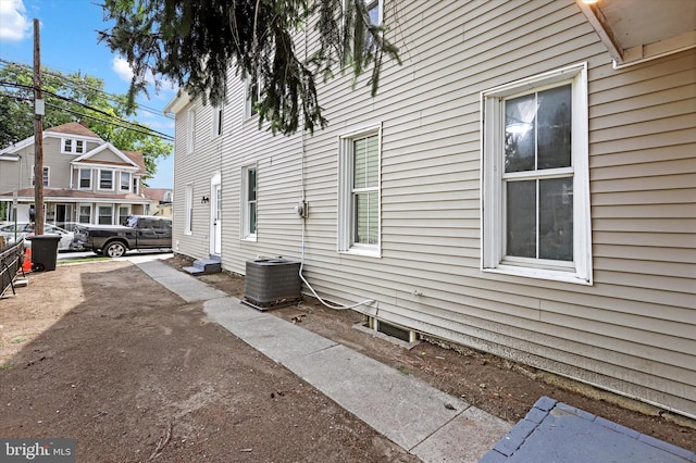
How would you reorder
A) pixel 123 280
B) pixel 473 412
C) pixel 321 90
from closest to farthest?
1. pixel 473 412
2. pixel 321 90
3. pixel 123 280

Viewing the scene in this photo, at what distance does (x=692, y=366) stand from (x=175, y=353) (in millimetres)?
4466

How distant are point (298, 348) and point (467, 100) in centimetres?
329

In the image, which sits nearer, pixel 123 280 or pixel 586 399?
pixel 586 399

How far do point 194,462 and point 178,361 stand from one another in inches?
66.8

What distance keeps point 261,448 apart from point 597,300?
271 cm

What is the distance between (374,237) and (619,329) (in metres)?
2.94

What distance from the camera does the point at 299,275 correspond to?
5.74 metres

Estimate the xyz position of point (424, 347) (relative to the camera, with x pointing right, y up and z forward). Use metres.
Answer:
(0.88, -1.33, 3.76)

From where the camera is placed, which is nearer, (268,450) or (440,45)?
(268,450)

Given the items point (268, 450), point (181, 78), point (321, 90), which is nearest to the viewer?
point (268, 450)

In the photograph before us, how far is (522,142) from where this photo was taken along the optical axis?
318 cm

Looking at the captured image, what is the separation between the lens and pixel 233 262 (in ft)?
27.1

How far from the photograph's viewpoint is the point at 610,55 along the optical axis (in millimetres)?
2498

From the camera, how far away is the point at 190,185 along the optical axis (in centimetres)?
1155

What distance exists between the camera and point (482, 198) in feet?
10.9

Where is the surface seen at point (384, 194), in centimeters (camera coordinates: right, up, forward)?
(49, 51, 440)

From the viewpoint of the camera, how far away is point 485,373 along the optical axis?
307 cm

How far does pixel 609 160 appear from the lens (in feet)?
8.31

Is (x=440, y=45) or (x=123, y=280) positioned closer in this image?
(x=440, y=45)

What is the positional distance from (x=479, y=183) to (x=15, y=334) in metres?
5.86

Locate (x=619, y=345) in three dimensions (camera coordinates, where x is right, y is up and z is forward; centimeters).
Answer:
(206, -86, 248)

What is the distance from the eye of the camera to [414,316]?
13.0ft
